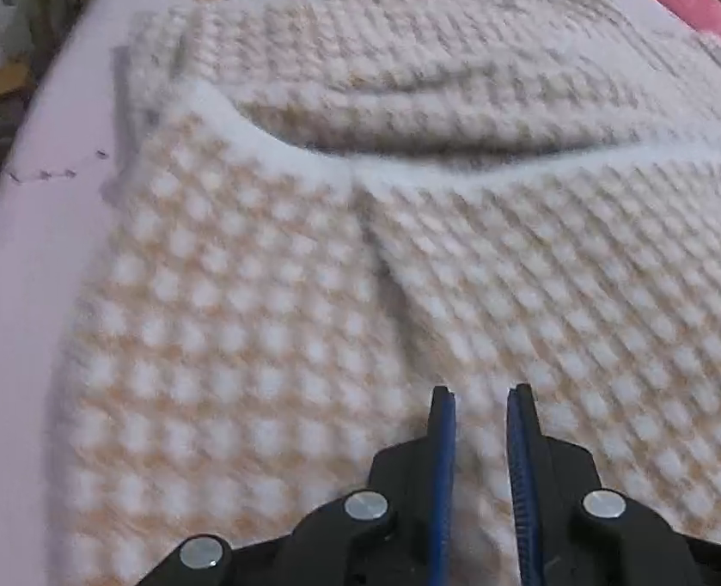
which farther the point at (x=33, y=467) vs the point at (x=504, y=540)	the point at (x=33, y=467)
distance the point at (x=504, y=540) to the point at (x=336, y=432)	4.5 centimetres
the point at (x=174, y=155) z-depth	14.6 centimetres
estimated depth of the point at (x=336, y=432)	12.1 centimetres
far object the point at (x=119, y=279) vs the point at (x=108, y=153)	the point at (x=108, y=153)
